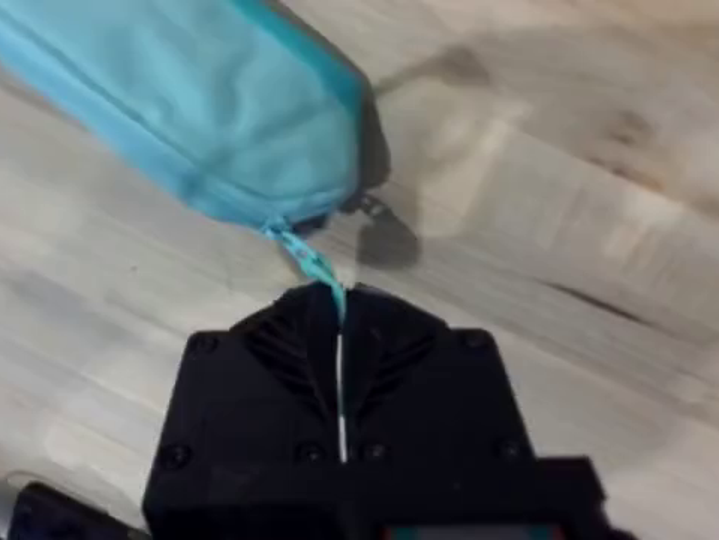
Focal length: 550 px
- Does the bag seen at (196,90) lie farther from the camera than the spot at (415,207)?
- no
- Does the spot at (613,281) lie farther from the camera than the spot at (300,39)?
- yes
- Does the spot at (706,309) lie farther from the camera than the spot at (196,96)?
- yes
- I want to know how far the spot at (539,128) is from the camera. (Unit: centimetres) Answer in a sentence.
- The photo places the spot at (539,128) at a depth of 25.1 cm.
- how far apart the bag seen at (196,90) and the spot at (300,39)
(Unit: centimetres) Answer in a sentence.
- The distance of the bag seen at (196,90) from the spot at (300,39) is about 5.5 cm.
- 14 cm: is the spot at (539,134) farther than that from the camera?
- yes
